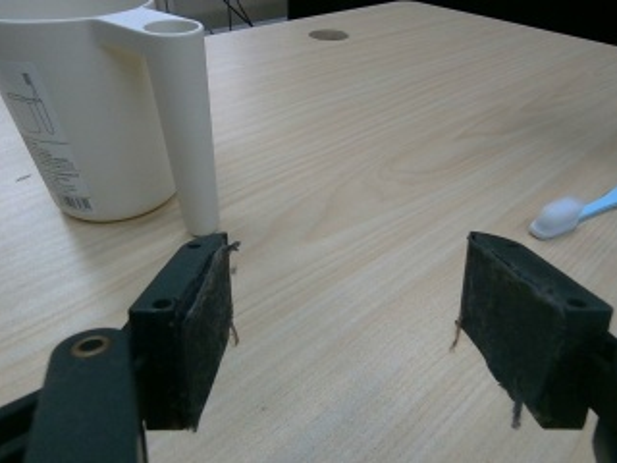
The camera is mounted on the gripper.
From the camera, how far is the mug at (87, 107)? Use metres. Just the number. 0.178
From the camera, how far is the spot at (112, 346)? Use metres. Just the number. 0.066
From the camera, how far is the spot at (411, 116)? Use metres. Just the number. 0.329
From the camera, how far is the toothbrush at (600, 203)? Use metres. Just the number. 0.238
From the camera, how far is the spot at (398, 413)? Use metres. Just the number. 0.144
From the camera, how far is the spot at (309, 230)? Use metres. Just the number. 0.218
